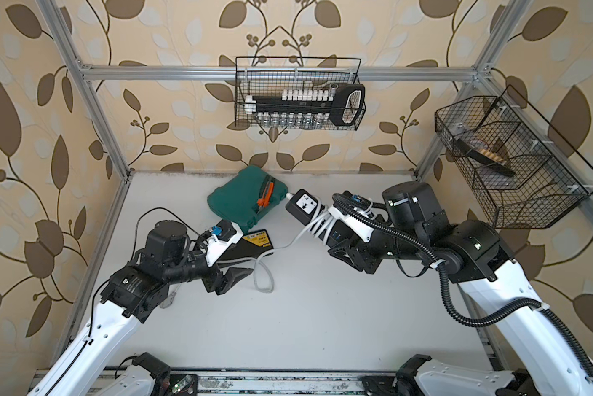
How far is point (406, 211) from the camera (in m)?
0.47
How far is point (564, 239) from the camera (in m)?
0.71
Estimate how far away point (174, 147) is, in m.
1.18
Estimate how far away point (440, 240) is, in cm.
42.7
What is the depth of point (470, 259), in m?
0.40
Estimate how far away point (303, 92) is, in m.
0.82
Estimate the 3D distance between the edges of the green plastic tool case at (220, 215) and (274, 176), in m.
0.23
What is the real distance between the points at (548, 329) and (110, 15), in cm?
110.5
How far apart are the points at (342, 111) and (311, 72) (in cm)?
15.5
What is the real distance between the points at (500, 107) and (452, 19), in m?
0.27
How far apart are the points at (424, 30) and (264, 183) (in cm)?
62.7
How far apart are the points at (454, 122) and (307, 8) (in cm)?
51.8
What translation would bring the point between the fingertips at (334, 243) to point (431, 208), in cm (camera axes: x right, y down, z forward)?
9.2, -7.5, -19.6
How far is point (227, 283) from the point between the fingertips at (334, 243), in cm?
23.8
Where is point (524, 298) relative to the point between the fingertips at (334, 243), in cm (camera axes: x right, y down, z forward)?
17.4, 3.7, -26.2
